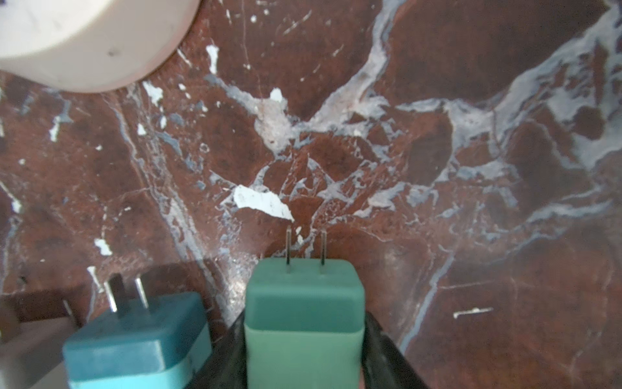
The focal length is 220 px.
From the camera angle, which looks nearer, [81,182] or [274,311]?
[274,311]

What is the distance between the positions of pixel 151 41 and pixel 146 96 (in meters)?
0.021

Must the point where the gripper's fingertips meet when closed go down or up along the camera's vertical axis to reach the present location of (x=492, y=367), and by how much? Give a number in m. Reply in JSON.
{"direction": "down", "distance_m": 0.025}

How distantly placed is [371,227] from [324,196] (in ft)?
0.079

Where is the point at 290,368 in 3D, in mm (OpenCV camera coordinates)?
(-4, 55, 75)

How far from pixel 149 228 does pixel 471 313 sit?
15.0 cm

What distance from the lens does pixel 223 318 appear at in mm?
101

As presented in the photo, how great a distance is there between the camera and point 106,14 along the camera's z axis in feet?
0.208

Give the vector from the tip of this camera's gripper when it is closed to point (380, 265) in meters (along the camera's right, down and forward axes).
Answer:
(0.036, -0.022, 0.004)

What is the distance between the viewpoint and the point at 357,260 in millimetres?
98

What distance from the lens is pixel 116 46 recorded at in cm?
7.3

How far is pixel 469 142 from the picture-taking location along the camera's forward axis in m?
0.092

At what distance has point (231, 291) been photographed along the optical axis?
100 mm

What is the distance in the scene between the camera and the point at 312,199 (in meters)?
0.095

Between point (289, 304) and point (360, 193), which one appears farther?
point (360, 193)

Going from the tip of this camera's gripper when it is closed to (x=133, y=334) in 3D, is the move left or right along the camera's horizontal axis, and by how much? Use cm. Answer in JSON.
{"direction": "left", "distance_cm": 5.9}

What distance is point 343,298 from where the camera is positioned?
0.072 meters

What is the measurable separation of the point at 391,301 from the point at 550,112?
0.100 metres

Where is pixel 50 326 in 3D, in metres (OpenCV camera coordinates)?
(-0.110, 0.053, 0.095)

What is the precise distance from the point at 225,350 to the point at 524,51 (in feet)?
0.506

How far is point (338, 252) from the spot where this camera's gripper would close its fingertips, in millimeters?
32

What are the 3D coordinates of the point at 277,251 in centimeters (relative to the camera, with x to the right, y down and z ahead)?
(-1.1, 2.3, 9.8)

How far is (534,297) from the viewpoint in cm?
9.9

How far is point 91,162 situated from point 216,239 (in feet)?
0.203

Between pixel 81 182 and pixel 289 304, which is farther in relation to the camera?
pixel 81 182
